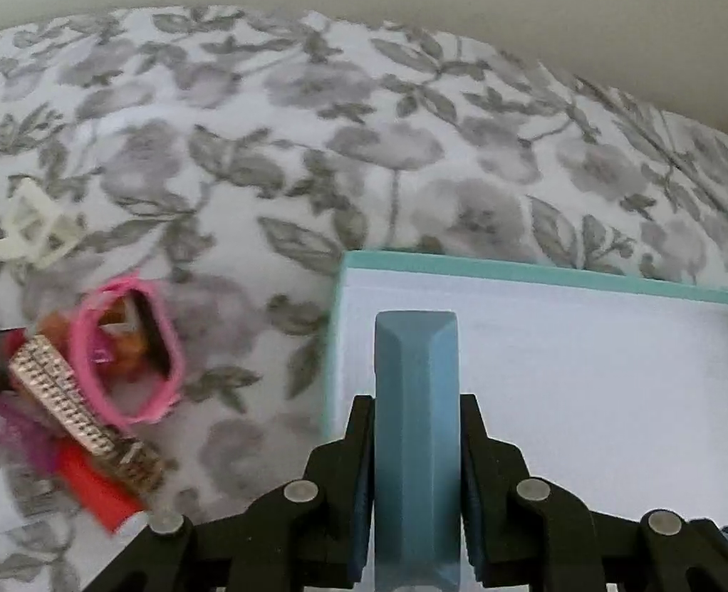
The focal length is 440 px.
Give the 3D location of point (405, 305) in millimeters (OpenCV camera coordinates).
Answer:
(20, 5, 213)

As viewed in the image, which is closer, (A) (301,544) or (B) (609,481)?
(A) (301,544)

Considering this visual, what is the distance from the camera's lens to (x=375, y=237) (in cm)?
23.3

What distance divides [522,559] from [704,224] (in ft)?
1.107

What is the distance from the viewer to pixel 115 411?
15.0cm

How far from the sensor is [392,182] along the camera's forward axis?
243 mm

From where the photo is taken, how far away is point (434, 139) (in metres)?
0.269

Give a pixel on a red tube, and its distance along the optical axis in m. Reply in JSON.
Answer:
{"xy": [98, 486], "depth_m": 0.148}

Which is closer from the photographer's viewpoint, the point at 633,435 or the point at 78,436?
the point at 78,436

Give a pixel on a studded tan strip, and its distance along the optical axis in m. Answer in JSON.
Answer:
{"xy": [82, 419], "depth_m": 0.150}

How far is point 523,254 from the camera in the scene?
9.34 inches

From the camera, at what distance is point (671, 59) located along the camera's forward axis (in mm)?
316

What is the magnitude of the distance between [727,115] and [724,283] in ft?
0.877

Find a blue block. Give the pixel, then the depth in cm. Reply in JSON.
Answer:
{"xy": [414, 434], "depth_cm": 9.1}

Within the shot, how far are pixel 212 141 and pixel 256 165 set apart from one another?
0.039 metres

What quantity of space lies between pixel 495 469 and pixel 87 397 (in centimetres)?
15.3

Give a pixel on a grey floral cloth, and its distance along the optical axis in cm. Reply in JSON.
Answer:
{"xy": [482, 178], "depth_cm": 25.5}

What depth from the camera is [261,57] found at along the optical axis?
29.3 centimetres

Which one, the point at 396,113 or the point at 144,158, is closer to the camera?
the point at 144,158

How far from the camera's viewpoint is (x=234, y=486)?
17.7 centimetres

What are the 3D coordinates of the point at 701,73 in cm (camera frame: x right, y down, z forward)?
(34.9, -24.0, 31.5)
